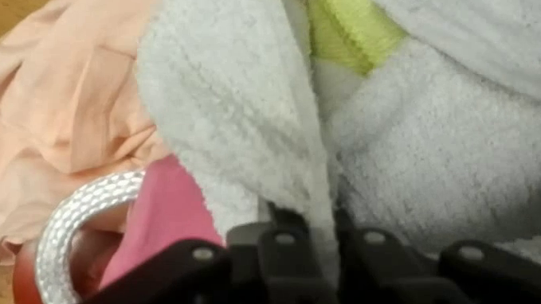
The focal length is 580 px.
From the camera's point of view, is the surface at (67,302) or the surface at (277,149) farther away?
The surface at (67,302).
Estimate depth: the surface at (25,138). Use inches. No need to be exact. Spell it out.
Twelve inches.
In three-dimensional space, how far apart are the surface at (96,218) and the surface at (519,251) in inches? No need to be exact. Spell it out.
Six inches.
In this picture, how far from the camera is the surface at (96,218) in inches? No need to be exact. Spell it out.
Nine inches.
